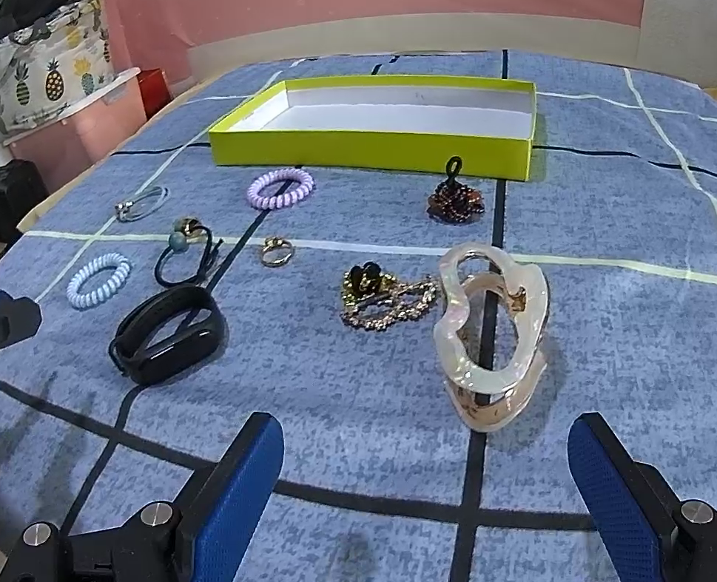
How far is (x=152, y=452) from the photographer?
182 mm

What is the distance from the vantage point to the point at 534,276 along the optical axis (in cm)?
18.3

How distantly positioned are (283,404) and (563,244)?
18.4 centimetres

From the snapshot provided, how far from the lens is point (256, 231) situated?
305mm

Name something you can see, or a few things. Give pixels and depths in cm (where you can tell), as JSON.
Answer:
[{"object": "gold chain", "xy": [385, 299]}, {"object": "black wristband", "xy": [169, 332]}, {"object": "yellow-green box", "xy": [367, 153], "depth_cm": 34.1}, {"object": "brown beaded tie", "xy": [456, 201]}]

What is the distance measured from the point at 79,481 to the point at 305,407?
0.392ft

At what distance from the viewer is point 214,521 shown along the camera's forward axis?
0.072 meters

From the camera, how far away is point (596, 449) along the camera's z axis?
0.086m

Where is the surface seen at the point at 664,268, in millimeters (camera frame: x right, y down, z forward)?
(180, -15, 227)

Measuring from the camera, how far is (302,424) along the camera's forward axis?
0.187 metres

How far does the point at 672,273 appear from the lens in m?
0.222

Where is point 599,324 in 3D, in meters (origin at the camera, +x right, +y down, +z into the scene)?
(0.119, 0.016, 0.204)

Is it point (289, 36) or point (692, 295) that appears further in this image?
point (289, 36)

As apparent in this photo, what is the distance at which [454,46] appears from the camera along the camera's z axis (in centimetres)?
136.7

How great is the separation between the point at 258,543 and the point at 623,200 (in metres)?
0.306

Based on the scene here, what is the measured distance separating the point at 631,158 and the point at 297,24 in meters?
1.518

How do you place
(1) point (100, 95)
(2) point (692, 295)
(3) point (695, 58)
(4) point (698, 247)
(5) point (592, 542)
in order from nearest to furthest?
(5) point (592, 542)
(2) point (692, 295)
(4) point (698, 247)
(3) point (695, 58)
(1) point (100, 95)

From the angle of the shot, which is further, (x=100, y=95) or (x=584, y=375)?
(x=100, y=95)
